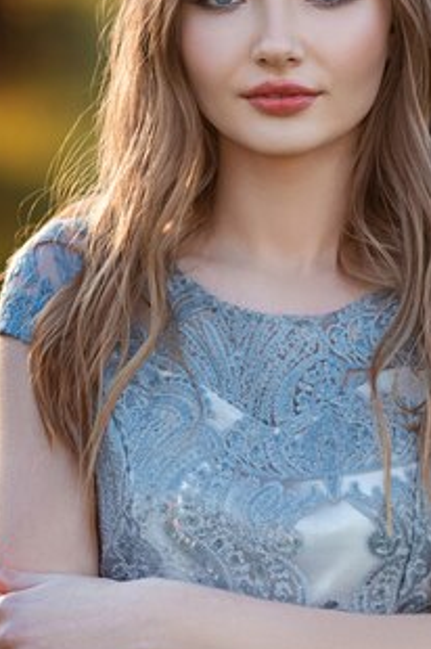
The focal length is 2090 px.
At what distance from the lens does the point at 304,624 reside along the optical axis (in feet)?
7.73

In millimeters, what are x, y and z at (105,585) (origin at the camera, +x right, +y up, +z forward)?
(-124, -294, 2376)

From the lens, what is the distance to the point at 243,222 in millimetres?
2612

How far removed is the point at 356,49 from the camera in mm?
2453

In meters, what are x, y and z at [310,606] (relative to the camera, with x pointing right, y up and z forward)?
(0.11, -0.33, 2.44)

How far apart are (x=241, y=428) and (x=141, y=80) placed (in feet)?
1.57

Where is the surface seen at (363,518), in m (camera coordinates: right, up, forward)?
(0.17, -0.22, 2.43)

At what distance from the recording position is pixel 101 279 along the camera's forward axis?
2568mm

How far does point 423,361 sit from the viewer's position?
8.25ft

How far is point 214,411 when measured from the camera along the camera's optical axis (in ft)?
8.22

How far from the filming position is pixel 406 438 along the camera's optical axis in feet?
8.12

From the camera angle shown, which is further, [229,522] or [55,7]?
[55,7]

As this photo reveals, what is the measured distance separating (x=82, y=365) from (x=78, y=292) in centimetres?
11

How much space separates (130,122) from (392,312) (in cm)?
42

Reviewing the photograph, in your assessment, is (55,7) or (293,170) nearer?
(293,170)

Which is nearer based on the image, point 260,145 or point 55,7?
point 260,145

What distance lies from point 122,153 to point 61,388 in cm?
36

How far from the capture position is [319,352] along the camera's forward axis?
2.54 meters

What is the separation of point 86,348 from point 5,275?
0.19m

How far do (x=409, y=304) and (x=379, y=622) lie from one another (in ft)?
1.31

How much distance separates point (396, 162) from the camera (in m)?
2.62
